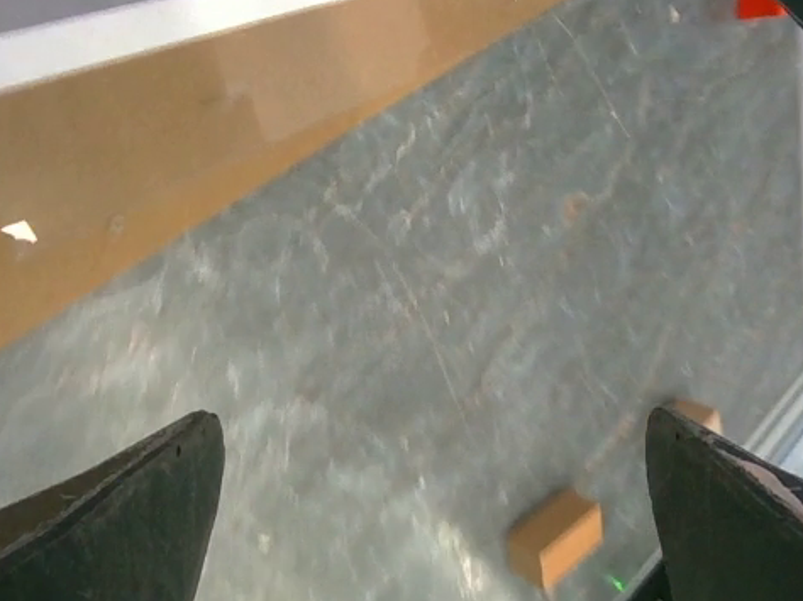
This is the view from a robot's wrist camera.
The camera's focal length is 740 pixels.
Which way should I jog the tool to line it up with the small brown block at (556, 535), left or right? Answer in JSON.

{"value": "right"}

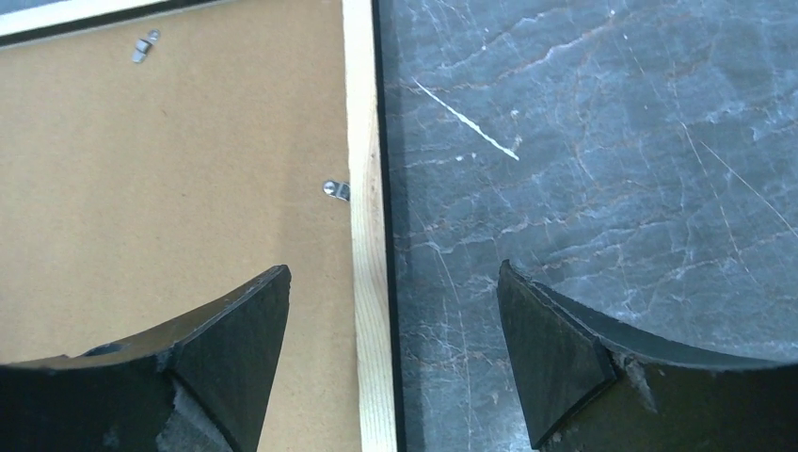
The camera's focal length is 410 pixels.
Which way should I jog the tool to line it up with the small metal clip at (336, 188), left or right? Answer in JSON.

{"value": "left"}

